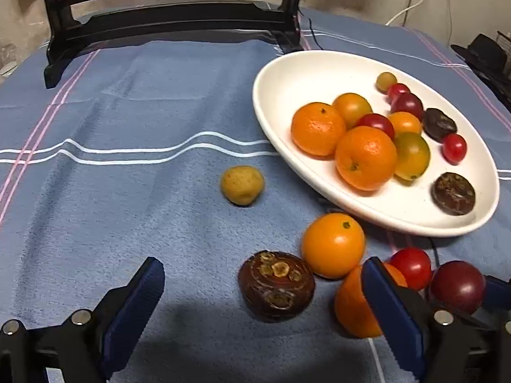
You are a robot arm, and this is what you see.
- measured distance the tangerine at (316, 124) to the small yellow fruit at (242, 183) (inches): 2.8
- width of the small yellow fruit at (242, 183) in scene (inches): 1.0
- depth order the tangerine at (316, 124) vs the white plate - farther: white plate
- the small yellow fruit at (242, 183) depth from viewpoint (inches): 6.9
